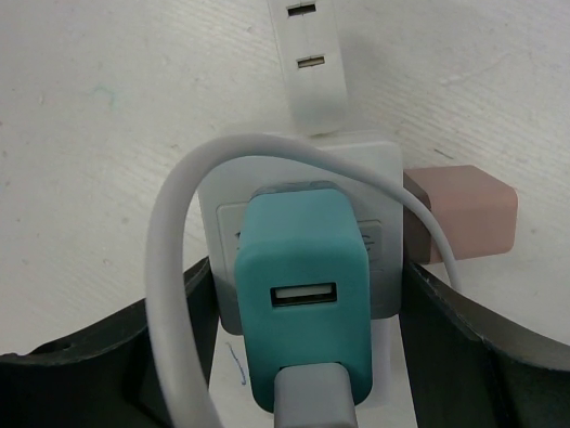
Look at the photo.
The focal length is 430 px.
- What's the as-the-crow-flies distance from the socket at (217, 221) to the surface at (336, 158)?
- Around 3.8 centimetres
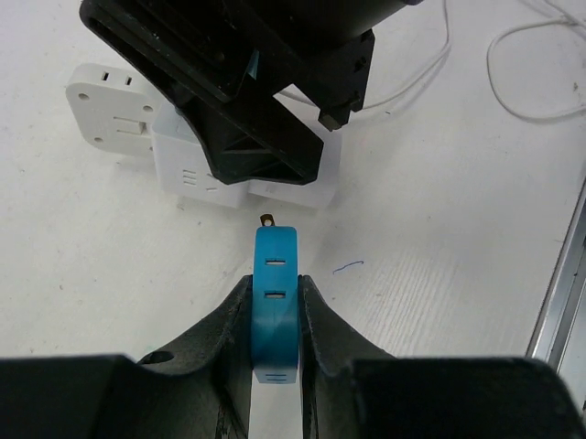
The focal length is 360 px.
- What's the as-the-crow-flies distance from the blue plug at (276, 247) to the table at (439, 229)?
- Around 17.7 centimetres
